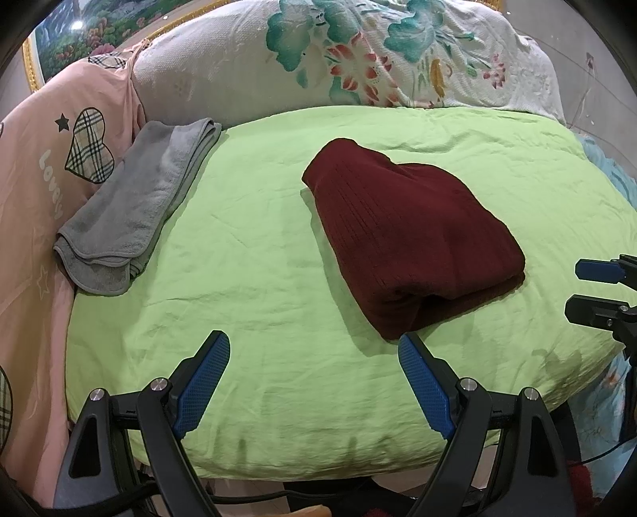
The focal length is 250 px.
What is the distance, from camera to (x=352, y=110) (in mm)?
532

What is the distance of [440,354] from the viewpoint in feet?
0.678

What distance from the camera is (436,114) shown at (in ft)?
1.679

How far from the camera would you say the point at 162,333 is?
26.0 cm

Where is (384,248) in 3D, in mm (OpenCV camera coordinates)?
(61, -16, 208)

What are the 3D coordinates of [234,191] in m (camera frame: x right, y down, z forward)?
(-0.150, -0.140, 0.426)

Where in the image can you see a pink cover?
[36, 159]

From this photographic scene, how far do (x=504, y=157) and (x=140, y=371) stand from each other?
29.58 inches

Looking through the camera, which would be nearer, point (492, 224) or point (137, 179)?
point (492, 224)

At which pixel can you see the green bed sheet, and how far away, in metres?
(247, 255), 0.325 metres

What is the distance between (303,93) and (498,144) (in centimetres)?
50.7

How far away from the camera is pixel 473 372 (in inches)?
7.47

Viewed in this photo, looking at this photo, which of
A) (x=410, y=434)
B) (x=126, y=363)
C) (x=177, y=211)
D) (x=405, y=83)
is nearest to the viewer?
(x=410, y=434)

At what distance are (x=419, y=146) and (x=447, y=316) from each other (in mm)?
391

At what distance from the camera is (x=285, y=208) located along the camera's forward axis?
1.221 ft

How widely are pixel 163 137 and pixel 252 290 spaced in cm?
55.7

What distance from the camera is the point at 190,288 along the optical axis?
0.302m

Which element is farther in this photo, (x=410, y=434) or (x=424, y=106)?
(x=424, y=106)

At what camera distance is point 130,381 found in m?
0.220
